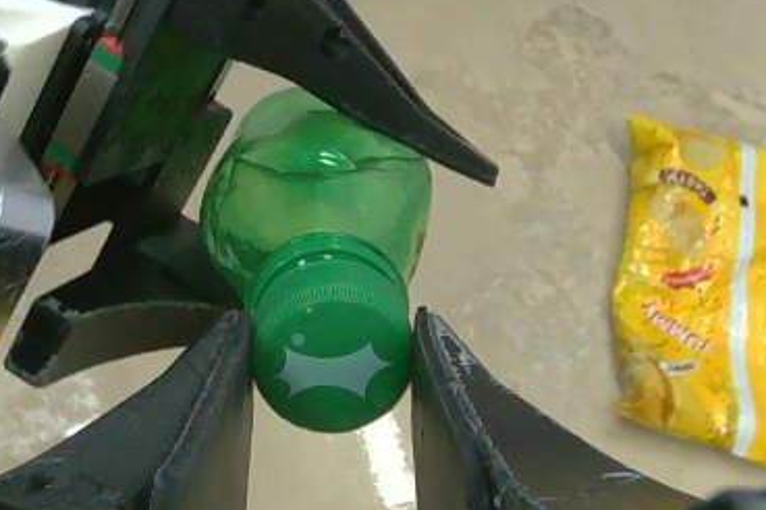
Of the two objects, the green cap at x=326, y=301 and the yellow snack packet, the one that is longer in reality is the yellow snack packet.
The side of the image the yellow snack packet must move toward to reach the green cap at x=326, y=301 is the left.
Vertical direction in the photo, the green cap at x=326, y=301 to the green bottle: up.
